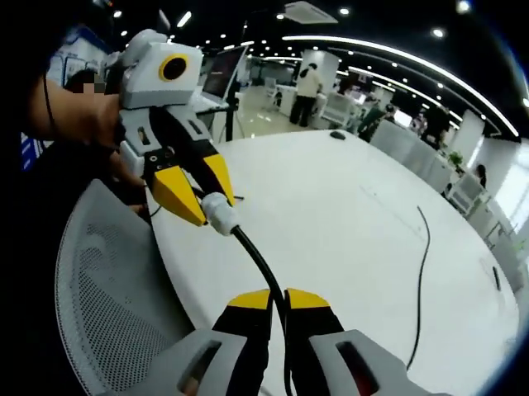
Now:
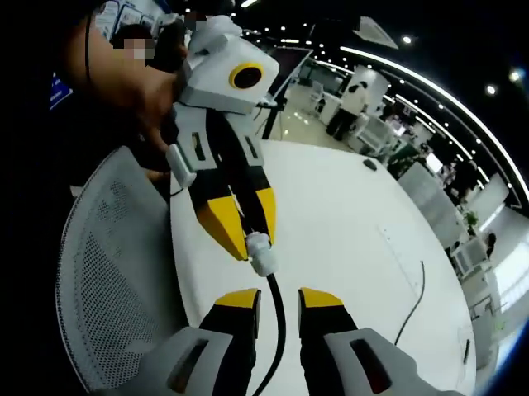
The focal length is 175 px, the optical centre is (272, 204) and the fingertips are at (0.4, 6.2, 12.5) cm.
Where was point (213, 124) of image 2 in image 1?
[156, 118]
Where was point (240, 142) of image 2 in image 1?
[182, 125]
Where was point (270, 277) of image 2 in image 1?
[237, 231]
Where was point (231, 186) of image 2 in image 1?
[181, 168]
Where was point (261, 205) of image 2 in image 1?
[211, 169]
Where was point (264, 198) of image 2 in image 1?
[213, 164]
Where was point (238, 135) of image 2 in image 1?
[180, 121]
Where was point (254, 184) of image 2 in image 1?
[202, 154]
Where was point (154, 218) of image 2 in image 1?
[139, 238]
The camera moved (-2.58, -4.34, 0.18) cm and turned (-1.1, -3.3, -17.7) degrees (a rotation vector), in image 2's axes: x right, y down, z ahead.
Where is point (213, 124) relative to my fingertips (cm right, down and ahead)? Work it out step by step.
Same point in image 1: (156, 118)
Lens distortion: too large to triangulate
Depth by eye: about 13.9 cm
Right of the camera: about -5.2 cm
Down from the camera: about -7.2 cm
Offset = (right, down, depth) - fingertips = (-5.2, -7.2, 13.9) - (0.4, 6.2, 12.5) = (-5.6, -13.4, 1.4) cm
Would closing now pinch that exact spot? no
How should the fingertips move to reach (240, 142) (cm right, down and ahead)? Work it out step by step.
Same point in image 1: (182, 125)
Lens distortion: too large to triangulate
Depth by eye: about 13.7 cm
Right of the camera: about -2.7 cm
Down from the camera: about -5.2 cm
Offset = (right, down, depth) - fingertips = (-2.7, -5.2, 13.7) - (0.4, 6.2, 12.5) = (-3.1, -11.4, 1.2) cm
Would closing now pinch that exact spot? no
